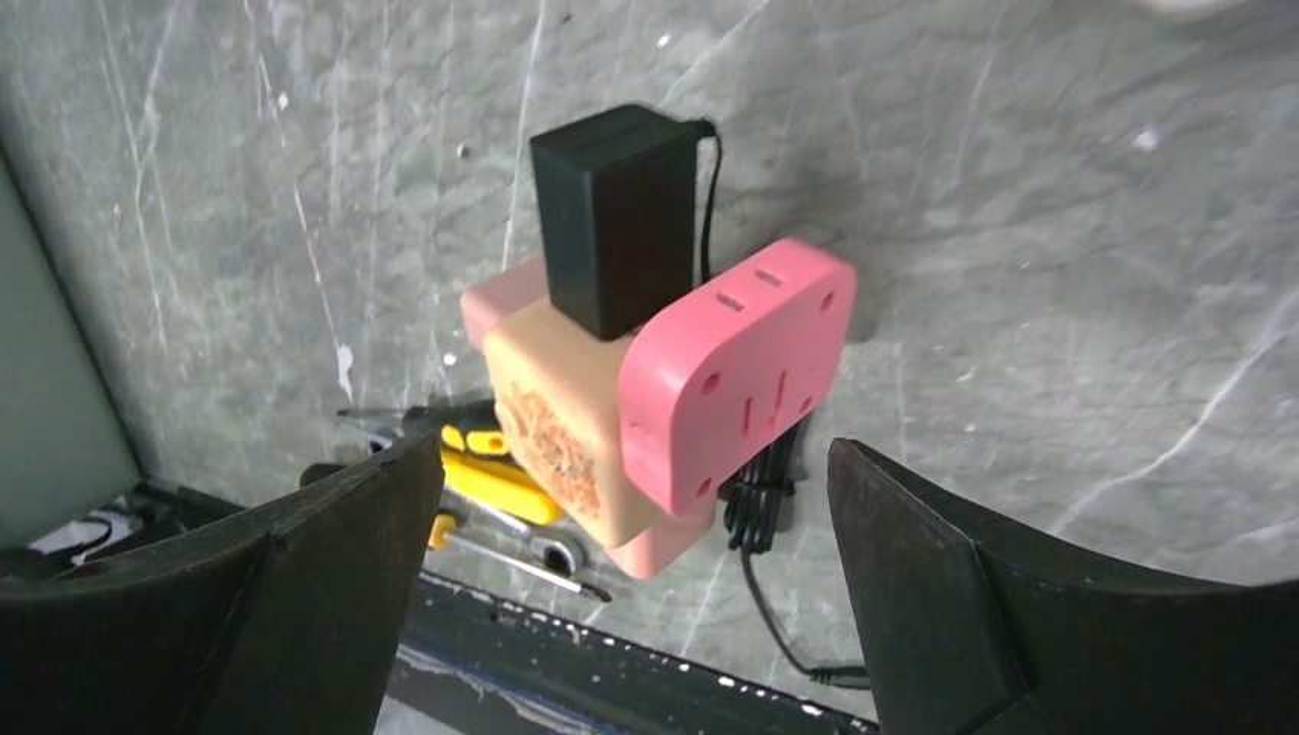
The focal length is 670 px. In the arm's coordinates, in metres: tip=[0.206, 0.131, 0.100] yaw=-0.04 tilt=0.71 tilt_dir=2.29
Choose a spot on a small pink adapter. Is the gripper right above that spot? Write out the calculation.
Small pink adapter: pixel (512, 290)
Spot straight below the gripper: (636, 447)
Gap right in the picture ≈ -0.087 m
Gap up in the picture ≈ 0.012 m
Picture right, in the arm's axes = (cos(yaw), sin(yaw)) = (cos(-0.04), sin(-0.04)) = (0.999, -0.040)
Picture up, in the arm's axes = (-sin(yaw), cos(yaw)) = (0.040, 0.999)
Move = gap right × picture right + gap up × picture up = -0.087 × (0.999, -0.040) + 0.012 × (0.040, 0.999) = (-0.086, 0.015) m
Goal = tip + move = (0.206, 0.131) + (-0.086, 0.015) = (0.120, 0.146) m
Length of the move = √((-0.086)² + 0.015²) = 0.087 m
Lined up (within 0.02 m)? 0.087 ≥ 0.02, so no
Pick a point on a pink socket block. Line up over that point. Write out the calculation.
Pink socket block: pixel (732, 359)
Spot straight below the gripper: (636, 447)
Gap right in the picture ≈ 0.019 m
Gap up in the picture ≈ 0.022 m
Picture right, in the arm's axes = (cos(yaw), sin(yaw)) = (cos(-0.04), sin(-0.04)) = (0.999, -0.040)
Picture up, in the arm's axes = (-sin(yaw), cos(yaw)) = (0.040, 0.999)
Move = gap right × picture right + gap up × picture up = 0.019 × (0.999, -0.040) + 0.022 × (0.040, 0.999) = (0.020, 0.021) m
Goal = tip + move = (0.206, 0.131) + (0.020, 0.021) = (0.226, 0.152) m
Length of the move = √(0.020² + 0.021²) = 0.029 m
Lined up to begin with (within 0.02 m)? 0.029 ≥ 0.02, so no
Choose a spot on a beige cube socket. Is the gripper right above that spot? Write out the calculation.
Beige cube socket: pixel (552, 366)
Spot straight below the gripper: (636, 447)
Gap right in the picture ≈ -0.031 m
Gap up in the picture ≈ 0.010 m
Picture right, in the arm's axes = (cos(yaw), sin(yaw)) = (cos(-0.04), sin(-0.04)) = (0.999, -0.040)
Picture up, in the arm's axes = (-sin(yaw), cos(yaw)) = (0.040, 0.999)
Move = gap right × picture right + gap up × picture up = -0.031 × (0.999, -0.040) + 0.010 × (0.040, 0.999) = (-0.031, 0.011) m
Goal = tip + move = (0.206, 0.131) + (-0.031, 0.011) = (0.175, 0.142) m
Length of the move = √((-0.031)² + 0.011²) = 0.033 m
Lined up (within 0.02 m)? 0.033 ≥ 0.02, so no
